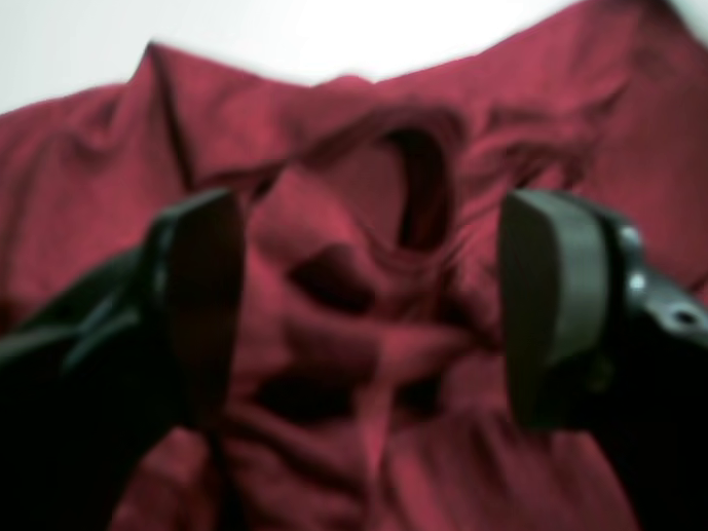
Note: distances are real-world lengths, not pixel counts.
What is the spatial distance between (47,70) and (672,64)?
0.33 meters

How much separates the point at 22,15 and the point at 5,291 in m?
0.10

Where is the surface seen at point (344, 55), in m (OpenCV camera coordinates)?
(-0.004, -0.091, 0.243)

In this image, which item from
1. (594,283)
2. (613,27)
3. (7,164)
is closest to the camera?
(594,283)

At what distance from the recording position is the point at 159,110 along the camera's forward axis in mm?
215

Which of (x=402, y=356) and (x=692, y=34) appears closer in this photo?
(x=402, y=356)

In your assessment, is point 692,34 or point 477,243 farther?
point 692,34

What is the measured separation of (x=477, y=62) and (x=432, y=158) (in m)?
0.07

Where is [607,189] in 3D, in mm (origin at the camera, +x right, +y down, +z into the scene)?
(137, -41, 294)

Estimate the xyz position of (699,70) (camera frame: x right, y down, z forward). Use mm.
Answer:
(218, -123, 339)

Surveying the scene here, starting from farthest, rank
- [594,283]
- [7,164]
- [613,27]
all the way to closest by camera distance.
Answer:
[613,27] → [7,164] → [594,283]

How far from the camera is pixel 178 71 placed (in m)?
0.22

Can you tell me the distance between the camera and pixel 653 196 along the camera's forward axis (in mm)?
302

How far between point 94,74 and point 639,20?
30.7 centimetres

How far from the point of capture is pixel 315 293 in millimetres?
212

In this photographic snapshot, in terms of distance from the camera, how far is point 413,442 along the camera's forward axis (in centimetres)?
20.5

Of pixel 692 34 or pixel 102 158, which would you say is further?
pixel 692 34

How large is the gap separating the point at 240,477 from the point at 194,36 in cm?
16.4

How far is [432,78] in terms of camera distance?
10.13 inches

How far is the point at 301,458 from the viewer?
0.19 m

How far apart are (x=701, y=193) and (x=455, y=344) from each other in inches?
7.94

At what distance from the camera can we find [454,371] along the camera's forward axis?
0.706 feet

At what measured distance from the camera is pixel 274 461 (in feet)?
0.61
